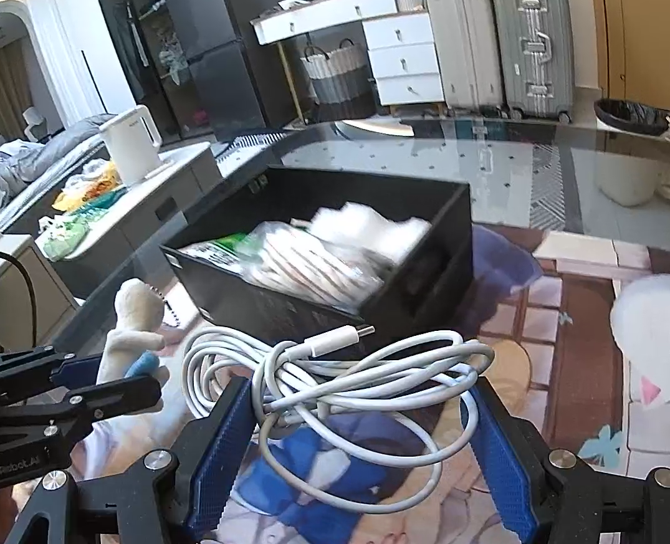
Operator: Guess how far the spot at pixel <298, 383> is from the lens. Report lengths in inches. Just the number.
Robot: 4.4
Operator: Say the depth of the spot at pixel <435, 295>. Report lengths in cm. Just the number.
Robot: 19.8
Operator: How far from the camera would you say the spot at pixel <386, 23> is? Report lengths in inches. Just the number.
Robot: 61.9
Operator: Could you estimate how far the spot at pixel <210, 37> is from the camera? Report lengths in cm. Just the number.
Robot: 193.6
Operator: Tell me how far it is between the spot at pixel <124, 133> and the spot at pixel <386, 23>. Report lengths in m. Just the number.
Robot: 1.315
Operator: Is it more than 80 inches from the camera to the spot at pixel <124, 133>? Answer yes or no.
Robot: No.
